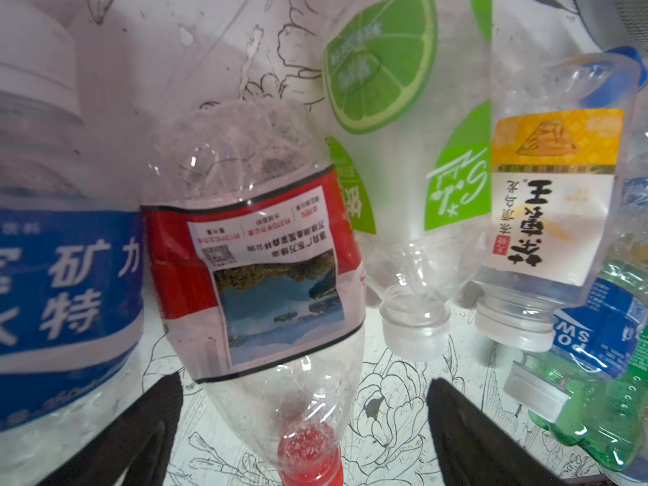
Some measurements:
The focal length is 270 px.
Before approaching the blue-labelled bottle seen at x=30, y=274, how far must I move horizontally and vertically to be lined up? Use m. Jog 0.059 m to the left and 0.055 m up.
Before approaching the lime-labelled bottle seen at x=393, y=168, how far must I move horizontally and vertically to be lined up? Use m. Jog 0.030 m to the right and 0.066 m up.
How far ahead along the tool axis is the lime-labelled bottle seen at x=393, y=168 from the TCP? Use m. The lime-labelled bottle seen at x=393, y=168: 0.030 m.
